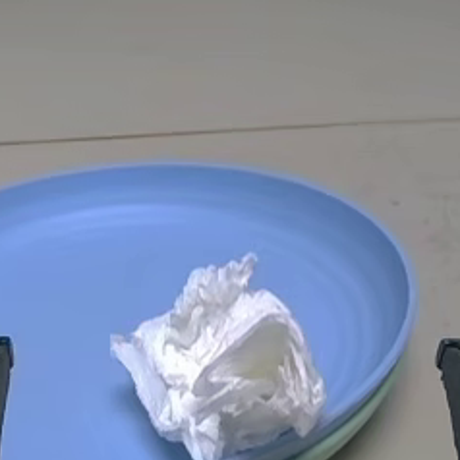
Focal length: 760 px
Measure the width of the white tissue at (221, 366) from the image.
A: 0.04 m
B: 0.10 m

A

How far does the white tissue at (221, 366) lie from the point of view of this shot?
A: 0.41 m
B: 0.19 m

B

